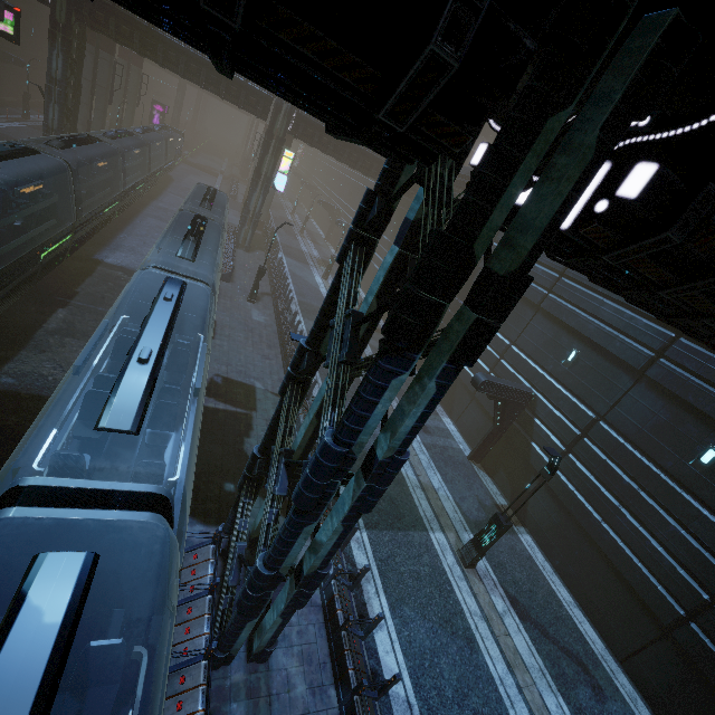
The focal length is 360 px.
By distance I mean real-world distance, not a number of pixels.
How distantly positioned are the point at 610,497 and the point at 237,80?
32587 mm

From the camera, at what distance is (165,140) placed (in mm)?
39281

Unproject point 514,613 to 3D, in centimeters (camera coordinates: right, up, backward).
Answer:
(536, -875, -1220)

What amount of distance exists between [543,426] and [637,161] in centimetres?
1505

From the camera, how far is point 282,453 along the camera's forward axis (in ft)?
22.0

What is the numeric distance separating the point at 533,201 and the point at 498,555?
47.8 ft

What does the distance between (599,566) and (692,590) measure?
112 inches

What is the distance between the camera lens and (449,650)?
33.4 ft

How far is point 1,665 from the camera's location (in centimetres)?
298

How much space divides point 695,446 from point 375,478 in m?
12.9

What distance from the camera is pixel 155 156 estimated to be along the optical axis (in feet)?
120

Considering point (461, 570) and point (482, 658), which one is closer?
point (482, 658)

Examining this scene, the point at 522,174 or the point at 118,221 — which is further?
the point at 118,221

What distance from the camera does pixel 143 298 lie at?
11227 mm

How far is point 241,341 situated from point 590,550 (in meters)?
18.2

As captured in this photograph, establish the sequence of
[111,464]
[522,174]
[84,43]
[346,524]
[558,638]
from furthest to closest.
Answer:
1. [84,43]
2. [558,638]
3. [111,464]
4. [346,524]
5. [522,174]

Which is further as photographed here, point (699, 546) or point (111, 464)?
point (699, 546)

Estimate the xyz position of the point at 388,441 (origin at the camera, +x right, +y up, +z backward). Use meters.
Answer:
(0.44, -1.21, -5.14)

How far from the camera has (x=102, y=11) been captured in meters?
22.0

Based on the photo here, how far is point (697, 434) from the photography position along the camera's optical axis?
473 inches

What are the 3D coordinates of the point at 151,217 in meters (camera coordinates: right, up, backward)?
(-18.47, 12.56, -32.03)

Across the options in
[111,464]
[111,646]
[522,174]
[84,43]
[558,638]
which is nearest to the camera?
[522,174]

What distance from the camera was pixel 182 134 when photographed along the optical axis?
47.0 meters
